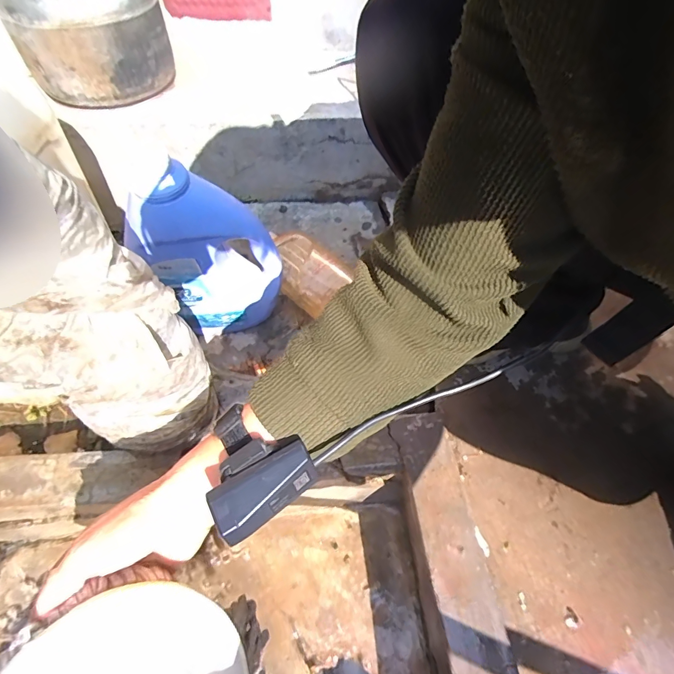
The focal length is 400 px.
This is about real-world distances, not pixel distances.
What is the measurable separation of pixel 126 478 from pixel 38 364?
0.251 meters

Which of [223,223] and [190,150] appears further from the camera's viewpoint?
[190,150]

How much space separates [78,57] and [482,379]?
70.3 centimetres

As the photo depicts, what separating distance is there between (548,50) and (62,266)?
26.5 cm

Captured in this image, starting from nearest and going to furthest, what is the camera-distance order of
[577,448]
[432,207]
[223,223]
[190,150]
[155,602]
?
[432,207]
[155,602]
[223,223]
[577,448]
[190,150]

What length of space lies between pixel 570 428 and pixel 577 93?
1.559ft

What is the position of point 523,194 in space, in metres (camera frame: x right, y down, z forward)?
(0.102, -0.078, 0.210)

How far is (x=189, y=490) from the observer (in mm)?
295

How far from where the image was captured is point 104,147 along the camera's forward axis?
2.163ft

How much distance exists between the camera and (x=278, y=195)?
0.758 m

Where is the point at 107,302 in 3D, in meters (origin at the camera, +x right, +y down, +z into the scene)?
(-0.144, -0.022, 0.252)

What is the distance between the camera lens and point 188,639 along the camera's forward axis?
0.273 meters

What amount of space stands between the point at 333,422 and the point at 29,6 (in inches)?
27.04

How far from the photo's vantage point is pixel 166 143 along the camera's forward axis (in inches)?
26.35

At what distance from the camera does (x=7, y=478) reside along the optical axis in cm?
46.7

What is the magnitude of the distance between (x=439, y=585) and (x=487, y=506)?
0.348 feet

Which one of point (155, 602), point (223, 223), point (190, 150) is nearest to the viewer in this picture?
point (155, 602)

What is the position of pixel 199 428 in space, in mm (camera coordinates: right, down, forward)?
(-160, 106, 473)

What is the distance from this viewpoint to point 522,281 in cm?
24.9

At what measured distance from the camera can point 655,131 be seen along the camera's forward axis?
0.154 meters

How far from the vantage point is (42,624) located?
25.5 cm

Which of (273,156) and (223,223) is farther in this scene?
(273,156)

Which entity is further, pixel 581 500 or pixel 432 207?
pixel 581 500
